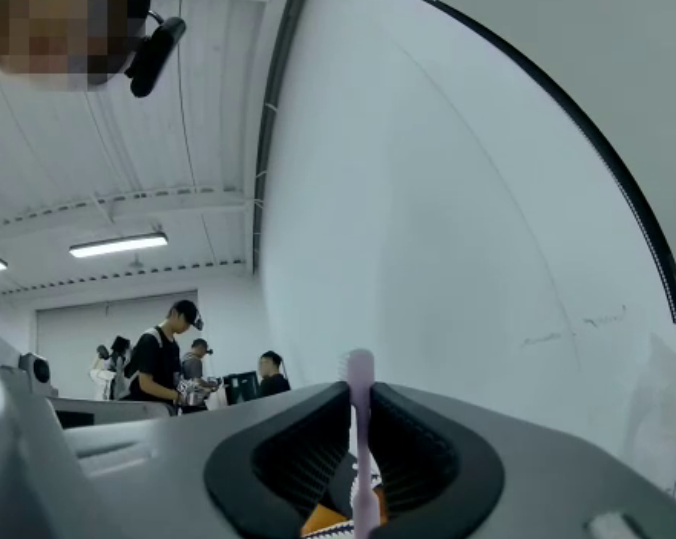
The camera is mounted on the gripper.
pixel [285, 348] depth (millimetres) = 2066
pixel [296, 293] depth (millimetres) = 1335
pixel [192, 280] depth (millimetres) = 4062
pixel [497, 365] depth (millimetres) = 246
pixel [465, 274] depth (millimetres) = 290
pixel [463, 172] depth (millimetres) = 273
